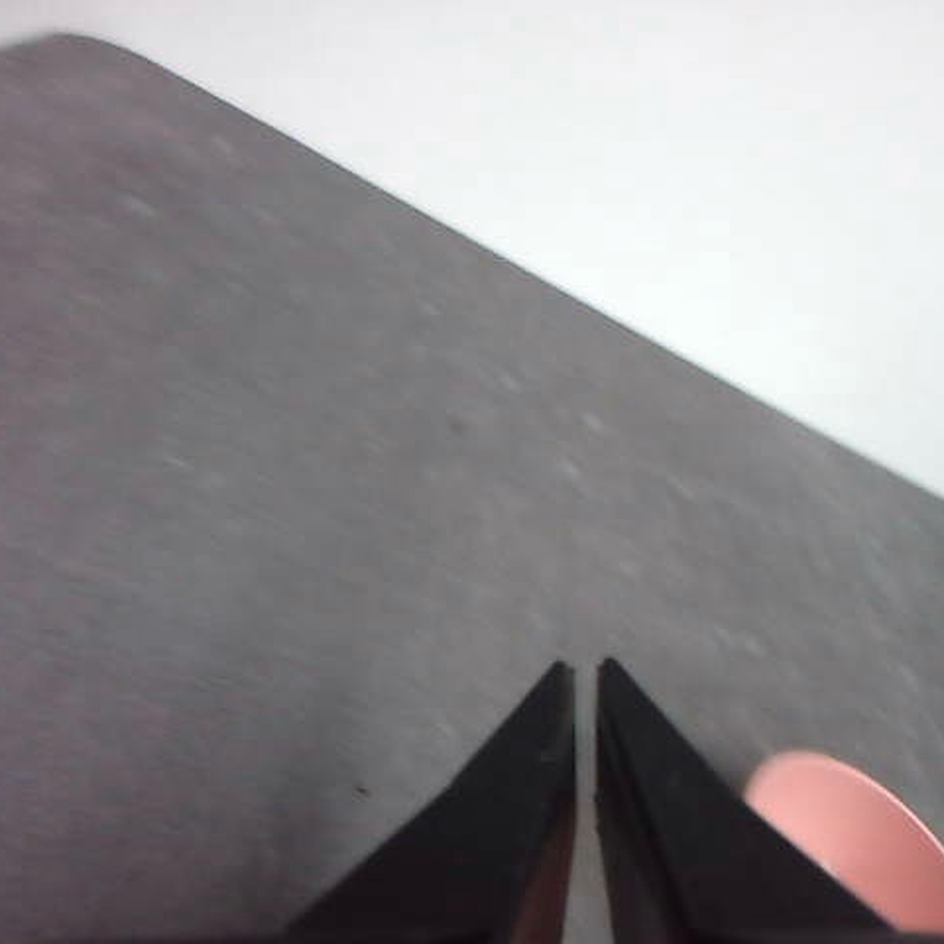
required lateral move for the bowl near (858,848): right
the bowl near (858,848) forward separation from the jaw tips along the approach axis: 19.3 cm
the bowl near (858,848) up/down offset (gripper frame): 20.9 cm down
